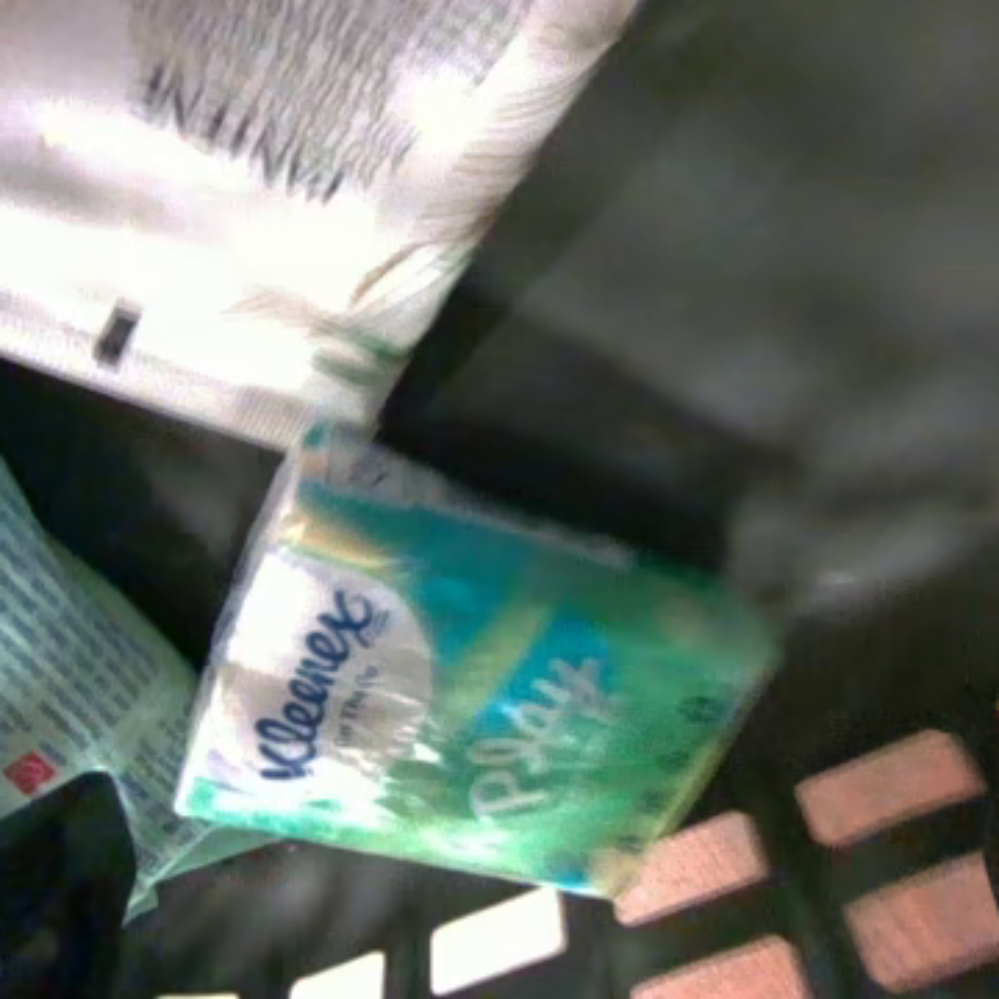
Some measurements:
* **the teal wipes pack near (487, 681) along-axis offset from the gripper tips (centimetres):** 3
